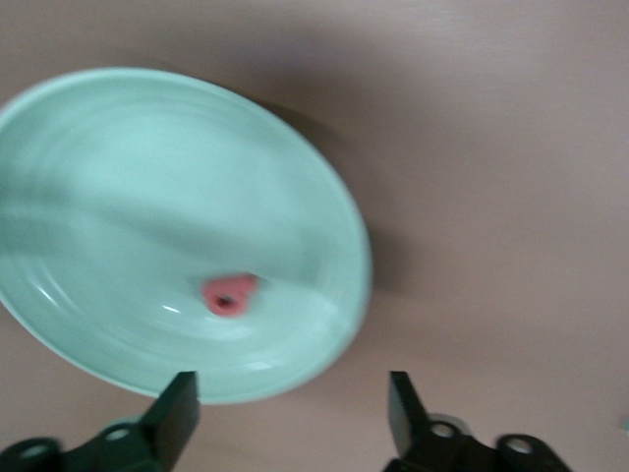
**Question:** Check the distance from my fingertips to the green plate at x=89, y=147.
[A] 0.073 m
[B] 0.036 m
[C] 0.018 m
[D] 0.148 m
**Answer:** [D] 0.148 m

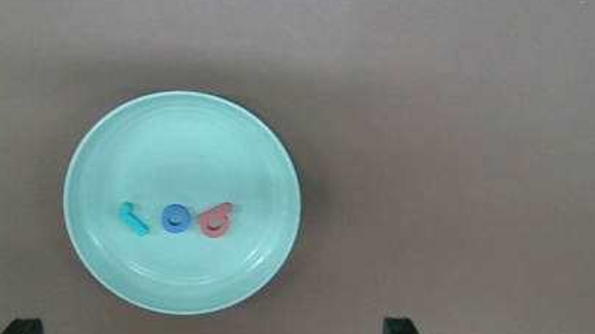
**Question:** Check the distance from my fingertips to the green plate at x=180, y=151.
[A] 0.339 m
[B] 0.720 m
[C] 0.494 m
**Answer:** [A] 0.339 m

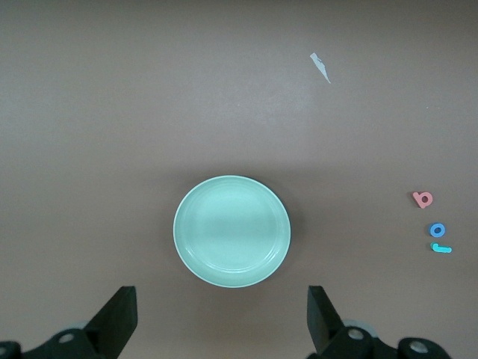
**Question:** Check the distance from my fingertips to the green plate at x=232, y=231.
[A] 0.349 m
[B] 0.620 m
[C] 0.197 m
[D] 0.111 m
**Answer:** [A] 0.349 m

